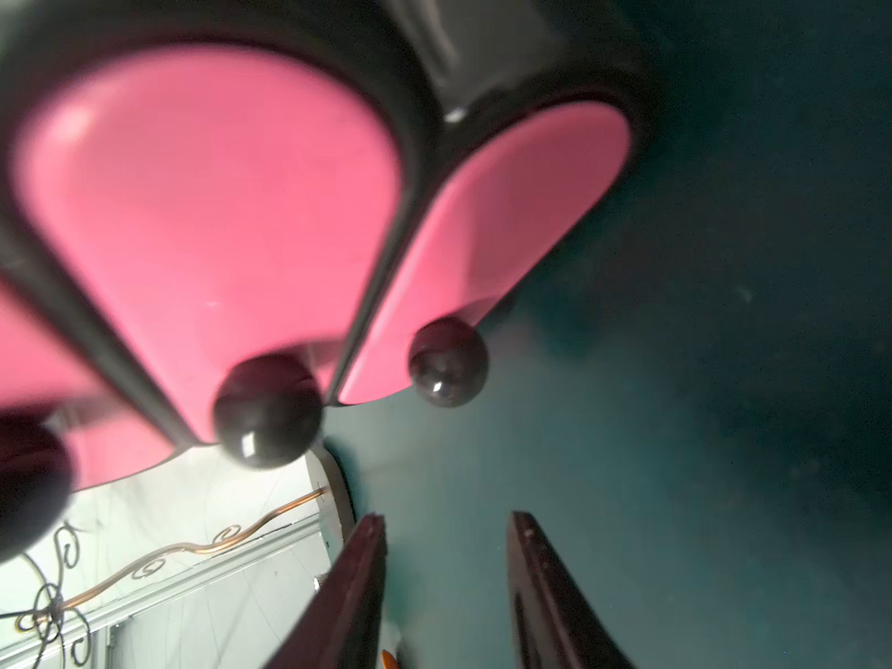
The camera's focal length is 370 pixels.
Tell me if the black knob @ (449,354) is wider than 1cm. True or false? True.
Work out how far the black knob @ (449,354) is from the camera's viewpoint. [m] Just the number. 0.122
